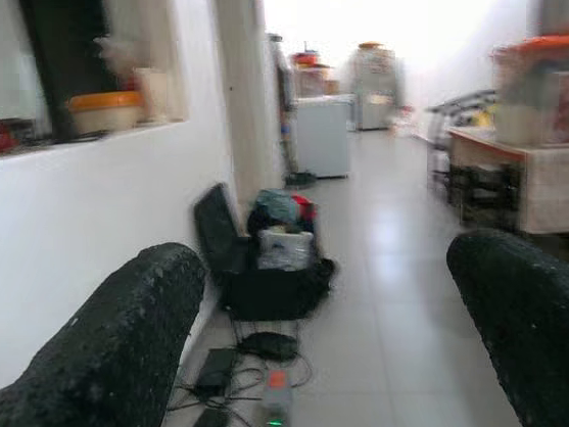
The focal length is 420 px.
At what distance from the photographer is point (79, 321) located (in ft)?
0.221

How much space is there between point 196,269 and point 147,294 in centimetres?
2.5

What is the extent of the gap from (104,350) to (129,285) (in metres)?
0.015

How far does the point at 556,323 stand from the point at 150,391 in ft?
0.229

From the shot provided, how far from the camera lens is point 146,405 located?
0.072m

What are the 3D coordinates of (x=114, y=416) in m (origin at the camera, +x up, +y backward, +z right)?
(-0.031, -0.063, -0.026)

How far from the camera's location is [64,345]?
6.2cm

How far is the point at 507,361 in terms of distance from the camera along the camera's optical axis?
0.079 m

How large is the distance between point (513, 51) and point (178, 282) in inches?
46.69

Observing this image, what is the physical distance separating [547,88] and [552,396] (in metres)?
1.128

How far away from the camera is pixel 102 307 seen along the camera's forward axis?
7.0 centimetres

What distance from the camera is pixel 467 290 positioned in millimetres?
93

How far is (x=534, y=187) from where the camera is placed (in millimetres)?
1001

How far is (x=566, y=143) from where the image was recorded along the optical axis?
0.996 metres

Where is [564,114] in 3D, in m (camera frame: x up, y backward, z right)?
(0.238, -0.980, 0.676)

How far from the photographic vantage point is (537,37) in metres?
1.040

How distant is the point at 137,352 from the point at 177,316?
0.056ft

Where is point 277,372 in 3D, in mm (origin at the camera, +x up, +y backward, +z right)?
(-425, -1111, -20)
